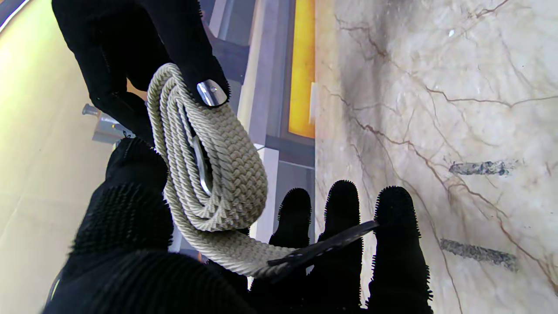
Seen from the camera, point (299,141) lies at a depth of 53.2 centimeters.
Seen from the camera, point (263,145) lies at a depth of 50.1 centimeters.
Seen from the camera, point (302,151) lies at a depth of 52.7 centimeters.
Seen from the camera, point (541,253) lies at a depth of 11.6 centimeters.
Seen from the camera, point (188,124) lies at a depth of 14.5 centimeters.
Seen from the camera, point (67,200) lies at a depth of 36.2 centimeters.
